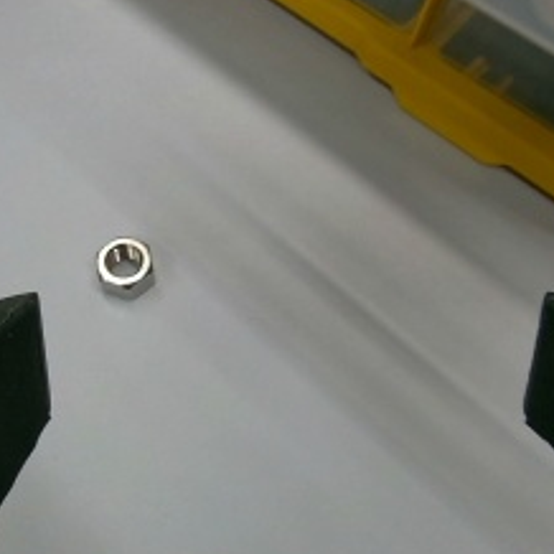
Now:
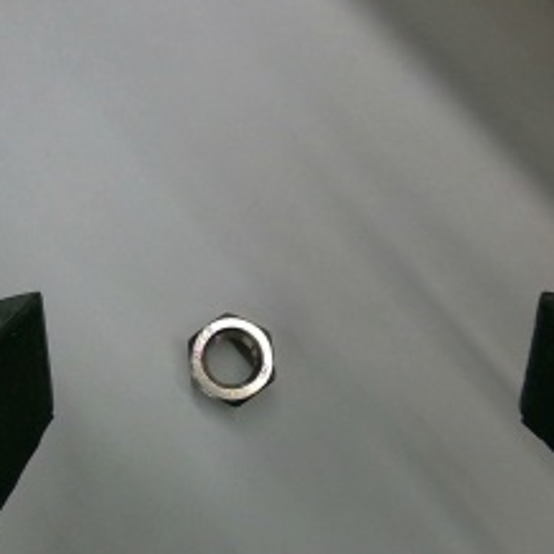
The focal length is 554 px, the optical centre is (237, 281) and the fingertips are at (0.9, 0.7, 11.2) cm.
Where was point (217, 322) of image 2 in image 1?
[113, 242]
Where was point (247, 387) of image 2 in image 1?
[135, 276]
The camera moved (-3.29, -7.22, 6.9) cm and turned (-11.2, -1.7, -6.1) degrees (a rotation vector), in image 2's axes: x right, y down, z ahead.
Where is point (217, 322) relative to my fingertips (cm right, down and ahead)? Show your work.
Match in image 1: (113, 242)
Lens distortion: small
Without the rotation = (113, 242) rotated by (11.2, 1.7, 6.1) degrees = (137, 118)
Shift in y = 118 − 322 = -204 px
Pixels from centre = 118 − 281 = -163 px
Depth = (focal length × move down − pixels from centre × move ahead) ÷ shift = (554 × (-7.22) − (-163) × 6.9) ÷ (-204) = (-3999.88 − (-1124.7)) ÷ (-204) = -2875.18 ÷ (-204) = 14.1 cm
Right of the camera = (x − centre x) × depth ÷ focal length = (217 − 237) × 14.1 ÷ 554 = -0.5 cm
Down from the camera = (y − centre y) × depth ÷ focal length = (322 − 281) × 14.1 ÷ 554 = 1.0 cm
Offset = (right, down, depth) − fingertips = (-0.5, 1.0, 14.1) − (0.9, 0.7, 11.2) = (-1.4, 0.3, 2.9) cm
Between the fingers? no
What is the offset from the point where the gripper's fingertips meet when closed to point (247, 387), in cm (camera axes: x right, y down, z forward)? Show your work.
Match in image 1: (135, 276)
Lens distortion: small
Without the rotation = (135, 276) rotated by (11.2, 1.7, 6.1) degrees = (157, 156)
Shift in y = 156 − 387 = -231 px
Pixels from centre = 156 − 281 = -125 px
Depth = (focal length × move down − pixels from centre × move ahead) ÷ shift = (554 × (-7.22) − (-125) × 6.9) ÷ (-231) = (-3999.88 − (-862.5)) ÷ (-231) = -3137.38 ÷ (-231) = 13.6 cm
Right of the camera = (x − centre x) × depth ÷ focal length = (247 − 237) × 13.6 ÷ 554 = 0.2 cm
Down from the camera = (y − centre y) × depth ÷ focal length = (387 − 281) × 13.6 ÷ 554 = 2.6 cm
Offset = (right, down, depth) − fingertips = (0.2, 2.6, 13.6) − (0.9, 0.7, 11.2) = (-0.7, 1.9, 2.4) cm
Between the fingers? no
